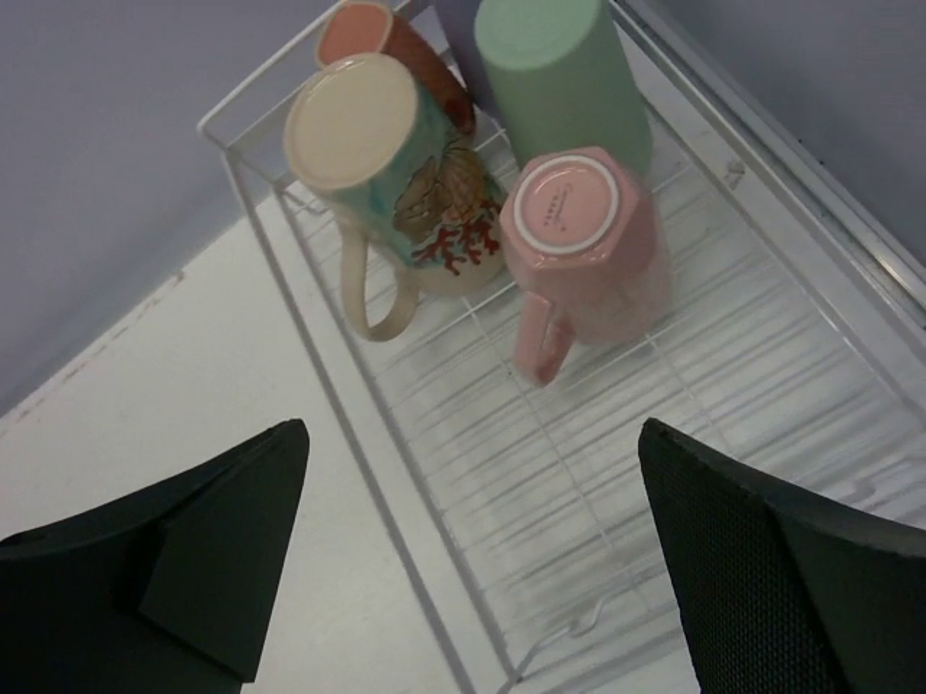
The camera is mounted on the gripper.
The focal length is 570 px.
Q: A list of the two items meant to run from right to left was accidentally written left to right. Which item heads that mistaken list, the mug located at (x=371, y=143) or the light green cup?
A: the mug
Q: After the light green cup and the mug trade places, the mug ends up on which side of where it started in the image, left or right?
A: right
